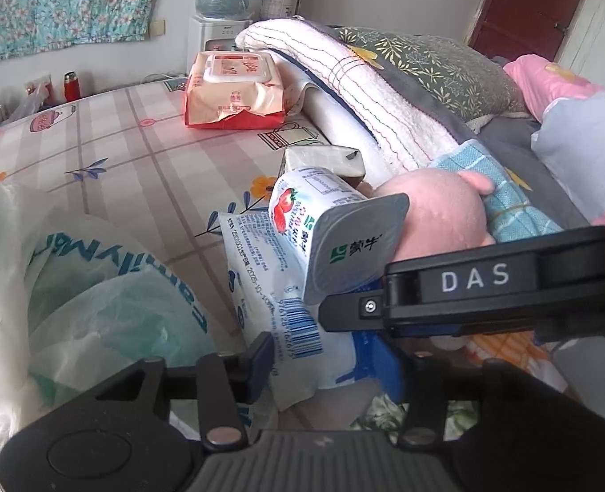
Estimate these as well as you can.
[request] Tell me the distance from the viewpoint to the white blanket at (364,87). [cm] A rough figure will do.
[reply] 34
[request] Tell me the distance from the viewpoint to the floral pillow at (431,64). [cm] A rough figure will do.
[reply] 40
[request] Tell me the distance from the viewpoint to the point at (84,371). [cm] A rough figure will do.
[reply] 10
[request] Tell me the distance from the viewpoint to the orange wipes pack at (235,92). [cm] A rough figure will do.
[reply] 32
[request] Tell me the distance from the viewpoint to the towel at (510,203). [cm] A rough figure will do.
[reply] 23
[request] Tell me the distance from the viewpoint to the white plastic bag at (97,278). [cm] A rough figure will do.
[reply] 13
